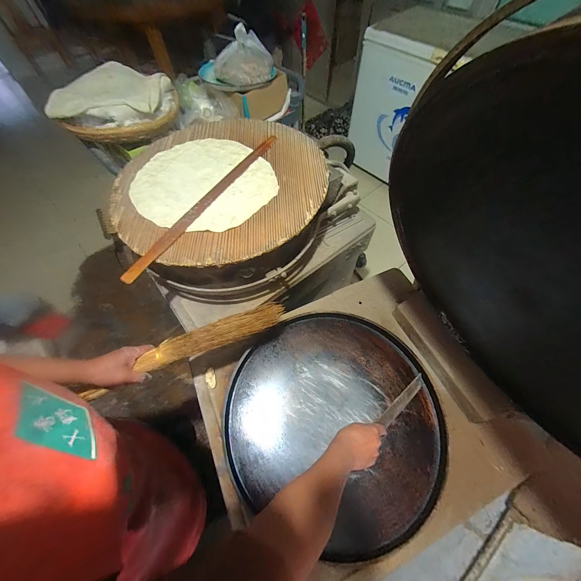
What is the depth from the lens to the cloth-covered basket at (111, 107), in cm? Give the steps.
Opposite edges: (45, 104), (178, 104)
Real span across the line of sight ≈ 50.1 cm
Span in pixels = 178 - 45 = 133 px
Focal length ≈ 250 px
Depth = focal length · real span / span in pixels = 250 · 50.1 / 133 = 94.2 cm
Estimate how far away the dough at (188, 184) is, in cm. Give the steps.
Opposite edges: (129, 184), (279, 190)
Real span across the line of sight ≈ 44.8 cm
Span in pixels = √((279 - 129)² + (190 - 184)²) = 150 px
Depth = focal length · real span / span in pixels = 250 · 44.8 / 150 = 74.7 cm
